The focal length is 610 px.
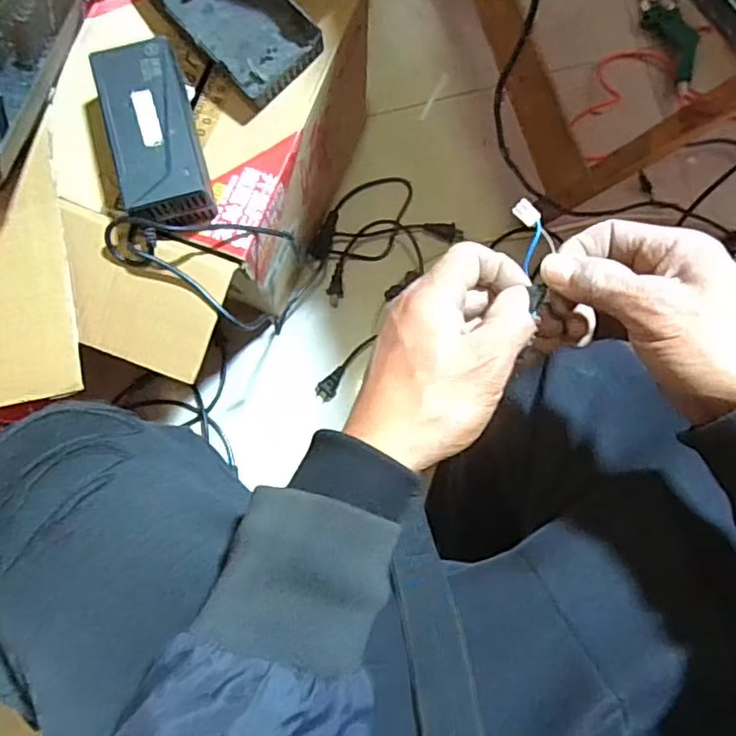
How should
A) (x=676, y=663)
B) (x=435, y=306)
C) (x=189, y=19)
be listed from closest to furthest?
1. (x=435, y=306)
2. (x=676, y=663)
3. (x=189, y=19)

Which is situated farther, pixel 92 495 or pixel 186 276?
pixel 186 276

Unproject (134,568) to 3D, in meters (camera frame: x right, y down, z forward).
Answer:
(-0.119, 0.102, 0.315)

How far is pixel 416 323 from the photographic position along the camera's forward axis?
302 millimetres

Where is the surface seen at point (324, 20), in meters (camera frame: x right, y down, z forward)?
(-0.041, -0.328, 0.554)

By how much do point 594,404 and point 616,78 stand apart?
0.592 metres

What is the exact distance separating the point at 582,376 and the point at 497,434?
87 mm

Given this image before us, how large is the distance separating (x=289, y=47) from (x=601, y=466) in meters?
0.461

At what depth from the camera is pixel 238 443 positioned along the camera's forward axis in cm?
80.8

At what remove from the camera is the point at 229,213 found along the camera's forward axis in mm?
553

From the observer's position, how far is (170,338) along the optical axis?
55.1 centimetres

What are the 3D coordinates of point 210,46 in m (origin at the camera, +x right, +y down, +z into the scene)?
(-0.149, -0.305, 0.557)

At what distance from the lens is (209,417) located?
808 mm

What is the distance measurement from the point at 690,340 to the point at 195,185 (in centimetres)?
39.4

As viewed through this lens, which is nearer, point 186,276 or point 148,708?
point 148,708

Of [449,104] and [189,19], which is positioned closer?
[189,19]

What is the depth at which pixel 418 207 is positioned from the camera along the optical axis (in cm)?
81.9

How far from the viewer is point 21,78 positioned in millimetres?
526

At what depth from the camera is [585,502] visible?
444 millimetres

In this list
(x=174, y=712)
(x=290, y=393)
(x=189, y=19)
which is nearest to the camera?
(x=174, y=712)

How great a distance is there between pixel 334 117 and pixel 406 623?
0.521 meters

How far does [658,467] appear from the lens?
416 millimetres

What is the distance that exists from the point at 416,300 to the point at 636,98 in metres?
0.710
